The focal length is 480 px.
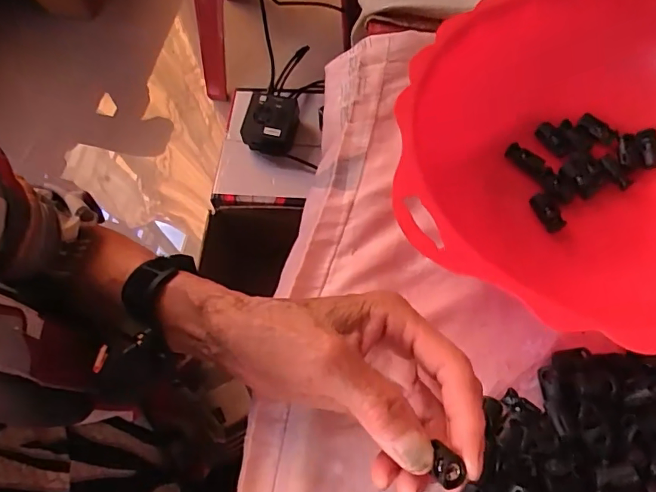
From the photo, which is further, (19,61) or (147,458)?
(19,61)

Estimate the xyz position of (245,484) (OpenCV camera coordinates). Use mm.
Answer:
(-48, 139, 282)

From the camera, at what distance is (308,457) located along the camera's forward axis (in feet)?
0.88

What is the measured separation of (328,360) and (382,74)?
0.26 meters

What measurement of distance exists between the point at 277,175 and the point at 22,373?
506mm

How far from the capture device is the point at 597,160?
0.34 m

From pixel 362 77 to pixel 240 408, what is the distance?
0.30 metres

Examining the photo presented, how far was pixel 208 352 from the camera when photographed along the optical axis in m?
0.27

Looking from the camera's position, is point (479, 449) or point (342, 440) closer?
point (479, 449)

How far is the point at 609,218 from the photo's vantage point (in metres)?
0.33

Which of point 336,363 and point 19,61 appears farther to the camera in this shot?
point 19,61

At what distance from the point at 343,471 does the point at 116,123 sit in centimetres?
154.6

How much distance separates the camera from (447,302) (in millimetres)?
315

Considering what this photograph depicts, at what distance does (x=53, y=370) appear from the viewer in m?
0.30

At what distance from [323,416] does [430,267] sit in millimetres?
119

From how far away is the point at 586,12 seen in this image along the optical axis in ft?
1.06

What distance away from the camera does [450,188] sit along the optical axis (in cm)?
34.1

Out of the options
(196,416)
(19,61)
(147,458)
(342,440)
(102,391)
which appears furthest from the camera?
(19,61)

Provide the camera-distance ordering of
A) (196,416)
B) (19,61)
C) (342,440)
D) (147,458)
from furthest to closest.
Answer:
1. (19,61)
2. (196,416)
3. (147,458)
4. (342,440)

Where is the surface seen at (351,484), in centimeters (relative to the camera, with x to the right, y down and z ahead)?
(1.3, 12.9, 26.4)

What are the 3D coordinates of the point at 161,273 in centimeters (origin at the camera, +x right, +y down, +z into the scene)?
(-10.7, 1.8, 30.5)

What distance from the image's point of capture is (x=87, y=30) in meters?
1.17

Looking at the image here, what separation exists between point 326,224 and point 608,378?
0.19 metres
